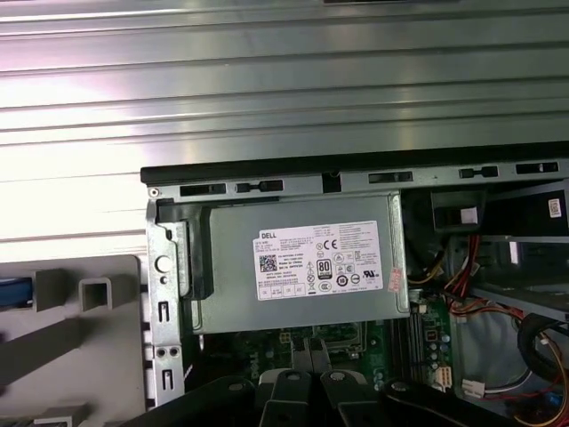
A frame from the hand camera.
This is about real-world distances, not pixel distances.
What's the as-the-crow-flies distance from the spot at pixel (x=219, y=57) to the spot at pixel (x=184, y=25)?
Around 5 cm
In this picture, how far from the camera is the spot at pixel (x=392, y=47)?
Around 39 cm
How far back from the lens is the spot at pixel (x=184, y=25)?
Around 38 cm
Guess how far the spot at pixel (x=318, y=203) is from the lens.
Around 22 cm
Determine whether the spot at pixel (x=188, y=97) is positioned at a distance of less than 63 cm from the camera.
Yep
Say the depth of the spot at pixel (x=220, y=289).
Around 21 cm
